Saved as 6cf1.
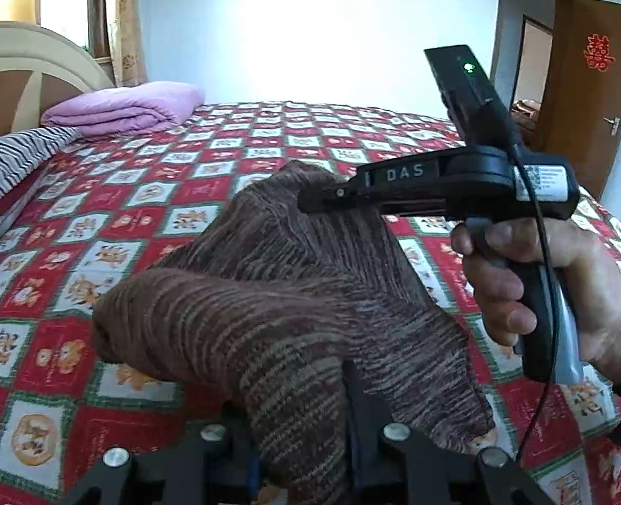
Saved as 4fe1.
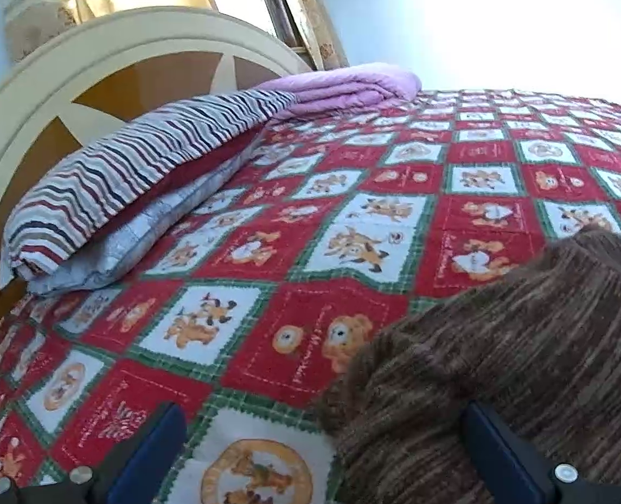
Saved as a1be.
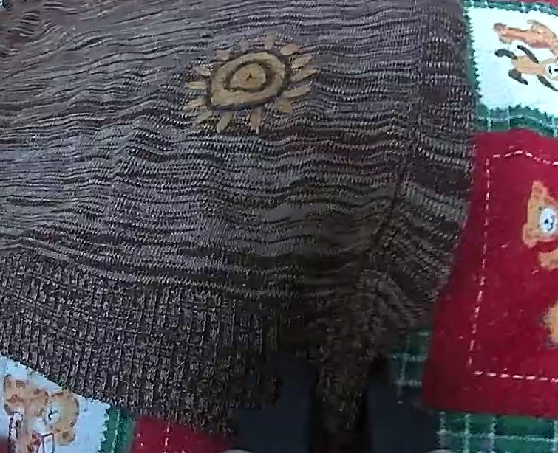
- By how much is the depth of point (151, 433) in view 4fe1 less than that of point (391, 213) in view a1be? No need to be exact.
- 54 mm.
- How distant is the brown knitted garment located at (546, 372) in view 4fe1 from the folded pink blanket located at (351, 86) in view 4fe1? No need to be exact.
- 948 mm.
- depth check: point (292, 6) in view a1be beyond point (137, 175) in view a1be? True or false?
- True.
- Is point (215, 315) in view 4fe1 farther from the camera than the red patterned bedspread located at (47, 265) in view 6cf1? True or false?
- False.
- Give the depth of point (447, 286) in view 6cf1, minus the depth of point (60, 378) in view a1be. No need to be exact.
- 231 mm.
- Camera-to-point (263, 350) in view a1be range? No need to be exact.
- 127 mm.
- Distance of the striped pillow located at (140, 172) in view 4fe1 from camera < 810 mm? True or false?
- True.
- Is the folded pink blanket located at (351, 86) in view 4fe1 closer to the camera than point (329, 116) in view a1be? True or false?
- False.
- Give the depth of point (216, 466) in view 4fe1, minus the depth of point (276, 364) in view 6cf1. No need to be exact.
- 34 mm.
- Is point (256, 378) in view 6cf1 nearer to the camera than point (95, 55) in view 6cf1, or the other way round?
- Point (256, 378) in view 6cf1.
